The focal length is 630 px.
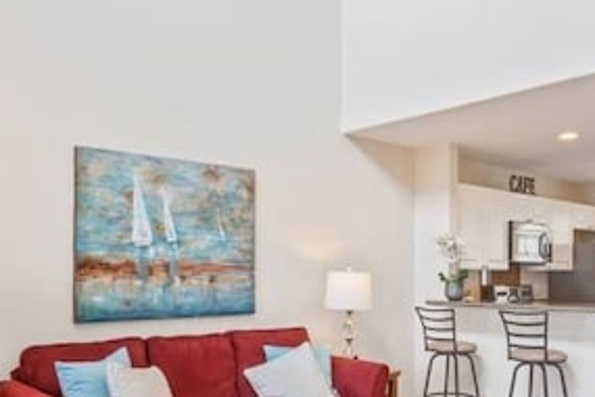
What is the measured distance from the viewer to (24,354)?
320 cm

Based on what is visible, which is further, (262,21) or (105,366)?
(262,21)

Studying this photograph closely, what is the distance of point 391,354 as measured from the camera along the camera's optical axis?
507 cm

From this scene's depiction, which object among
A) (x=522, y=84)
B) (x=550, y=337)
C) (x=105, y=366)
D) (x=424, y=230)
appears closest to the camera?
(x=105, y=366)

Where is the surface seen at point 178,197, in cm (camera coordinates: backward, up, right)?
(-398, -1, -73)

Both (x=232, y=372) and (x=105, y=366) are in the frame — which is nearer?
(x=105, y=366)

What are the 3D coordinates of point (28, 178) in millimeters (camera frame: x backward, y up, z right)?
(-3465, 91, -1431)

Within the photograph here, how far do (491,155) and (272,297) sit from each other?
99.4 inches

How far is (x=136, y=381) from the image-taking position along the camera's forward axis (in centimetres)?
304

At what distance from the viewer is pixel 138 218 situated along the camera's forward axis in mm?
3805

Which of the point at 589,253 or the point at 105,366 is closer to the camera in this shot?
the point at 105,366

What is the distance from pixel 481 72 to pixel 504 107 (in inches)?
12.8

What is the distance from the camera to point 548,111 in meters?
4.14

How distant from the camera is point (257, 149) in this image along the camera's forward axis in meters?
4.43

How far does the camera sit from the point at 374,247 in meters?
5.06

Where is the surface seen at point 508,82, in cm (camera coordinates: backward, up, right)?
(-376, 66, 123)

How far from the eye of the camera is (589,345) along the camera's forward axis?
423cm

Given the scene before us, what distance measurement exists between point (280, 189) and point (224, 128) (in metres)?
0.59

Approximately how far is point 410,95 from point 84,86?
2071mm

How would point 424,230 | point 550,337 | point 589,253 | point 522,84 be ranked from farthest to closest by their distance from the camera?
point 589,253, point 424,230, point 550,337, point 522,84

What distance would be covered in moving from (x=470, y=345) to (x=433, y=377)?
1.87ft

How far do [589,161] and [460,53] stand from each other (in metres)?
2.61

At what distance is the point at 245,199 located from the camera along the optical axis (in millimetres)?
4286
